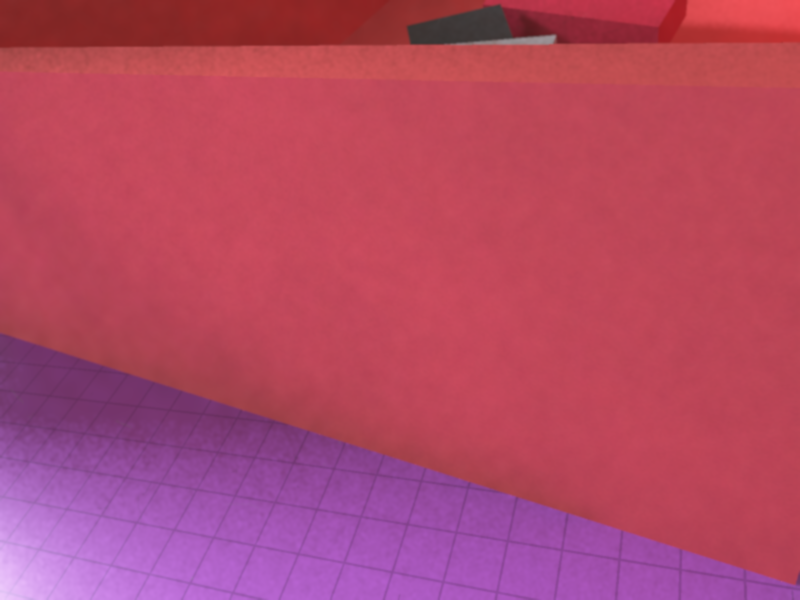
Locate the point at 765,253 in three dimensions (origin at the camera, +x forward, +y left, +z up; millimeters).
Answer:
(106, -54, 7)

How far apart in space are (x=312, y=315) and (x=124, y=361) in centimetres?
11.4

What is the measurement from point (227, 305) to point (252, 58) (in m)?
0.08

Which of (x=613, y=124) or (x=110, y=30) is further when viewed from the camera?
(x=110, y=30)

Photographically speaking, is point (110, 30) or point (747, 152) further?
point (110, 30)

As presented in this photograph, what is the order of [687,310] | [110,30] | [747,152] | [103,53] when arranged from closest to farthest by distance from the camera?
[747,152], [687,310], [103,53], [110,30]

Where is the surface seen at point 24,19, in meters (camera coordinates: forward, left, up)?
(0.277, 0.146, 0.109)

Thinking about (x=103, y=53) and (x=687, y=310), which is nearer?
(x=687, y=310)

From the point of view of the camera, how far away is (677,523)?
0.539ft

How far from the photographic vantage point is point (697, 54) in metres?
0.10

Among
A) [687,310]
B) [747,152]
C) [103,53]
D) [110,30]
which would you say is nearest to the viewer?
[747,152]

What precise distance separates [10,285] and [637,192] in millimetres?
234

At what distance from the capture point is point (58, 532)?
21.6 cm

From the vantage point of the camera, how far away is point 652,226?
11.2 cm

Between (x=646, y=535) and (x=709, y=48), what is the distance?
119mm

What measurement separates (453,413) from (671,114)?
99mm

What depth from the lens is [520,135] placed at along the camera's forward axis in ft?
0.37

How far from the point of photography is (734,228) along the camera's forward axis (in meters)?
0.11

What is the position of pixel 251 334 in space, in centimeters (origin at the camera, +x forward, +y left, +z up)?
(19.9, 4.1, -1.0)

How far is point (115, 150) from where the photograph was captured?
0.17 meters

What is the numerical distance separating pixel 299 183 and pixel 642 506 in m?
0.11

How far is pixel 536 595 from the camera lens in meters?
0.17

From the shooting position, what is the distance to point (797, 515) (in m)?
0.14
